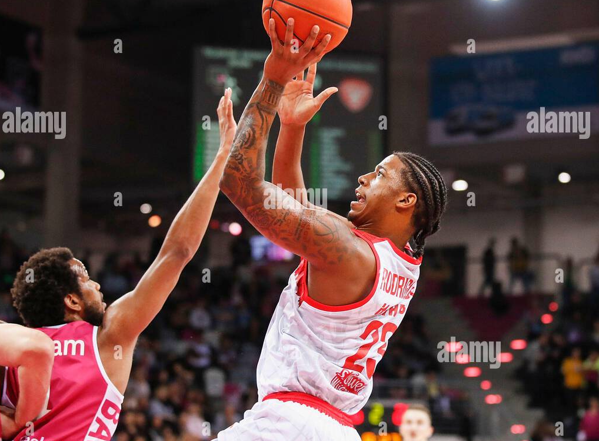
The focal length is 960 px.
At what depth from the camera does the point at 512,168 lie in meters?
16.9

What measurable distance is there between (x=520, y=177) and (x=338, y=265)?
48.6 ft

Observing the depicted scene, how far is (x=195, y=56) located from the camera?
1385cm

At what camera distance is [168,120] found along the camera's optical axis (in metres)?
18.7

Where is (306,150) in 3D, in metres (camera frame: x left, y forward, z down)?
(-0.10, 13.68, -1.00)

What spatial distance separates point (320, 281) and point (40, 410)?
0.97 metres

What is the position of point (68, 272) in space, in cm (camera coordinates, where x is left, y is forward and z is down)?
(79, 329, 18)

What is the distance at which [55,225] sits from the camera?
629 inches

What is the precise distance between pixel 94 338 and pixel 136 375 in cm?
890

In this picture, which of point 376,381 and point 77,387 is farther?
point 376,381

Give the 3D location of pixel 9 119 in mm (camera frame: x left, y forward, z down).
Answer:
(4531, 14977, -1582)

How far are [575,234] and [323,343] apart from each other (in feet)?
58.0

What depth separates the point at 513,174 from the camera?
55.8ft

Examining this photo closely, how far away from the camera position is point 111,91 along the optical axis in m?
17.8

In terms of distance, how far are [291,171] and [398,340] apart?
36.2ft

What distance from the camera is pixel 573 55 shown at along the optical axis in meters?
15.5

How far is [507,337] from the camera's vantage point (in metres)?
15.1

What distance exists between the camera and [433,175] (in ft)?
10.5

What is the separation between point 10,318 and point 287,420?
10199 millimetres

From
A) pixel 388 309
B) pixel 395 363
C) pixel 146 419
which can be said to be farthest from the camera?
pixel 395 363

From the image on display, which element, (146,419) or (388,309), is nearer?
(388,309)

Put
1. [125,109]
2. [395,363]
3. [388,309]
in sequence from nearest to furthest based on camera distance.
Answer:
1. [388,309]
2. [395,363]
3. [125,109]

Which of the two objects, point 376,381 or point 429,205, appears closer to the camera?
point 429,205
